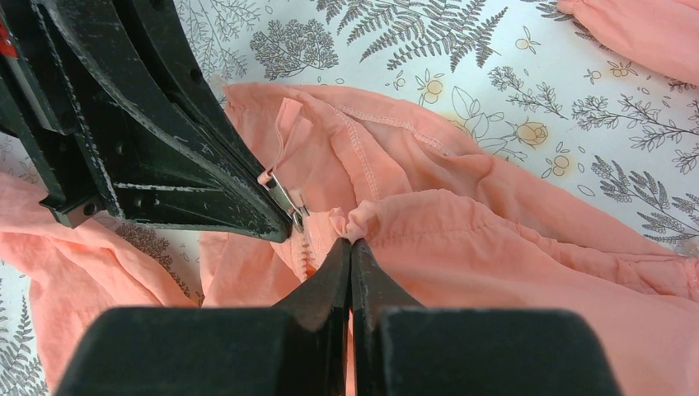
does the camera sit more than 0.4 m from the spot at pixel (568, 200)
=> no
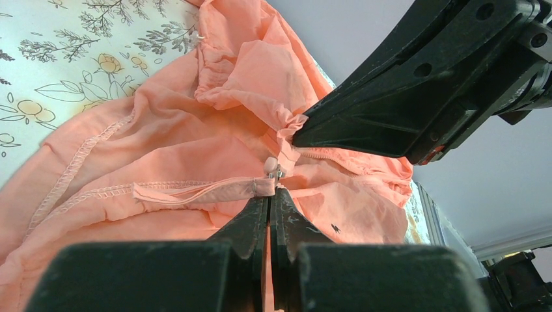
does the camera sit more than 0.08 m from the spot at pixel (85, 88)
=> yes
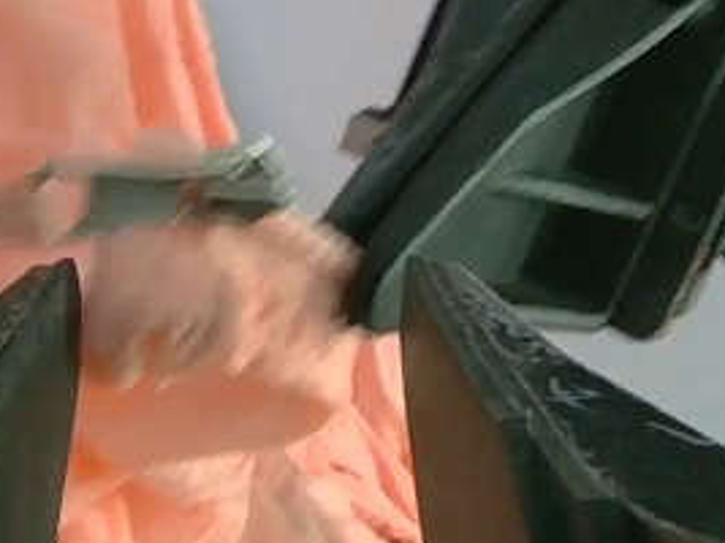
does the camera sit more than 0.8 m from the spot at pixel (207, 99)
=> no
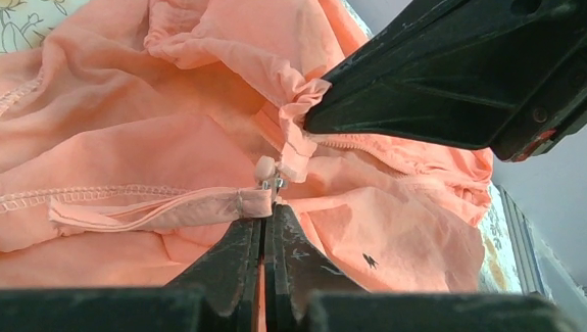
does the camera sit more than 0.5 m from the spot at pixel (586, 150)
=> yes
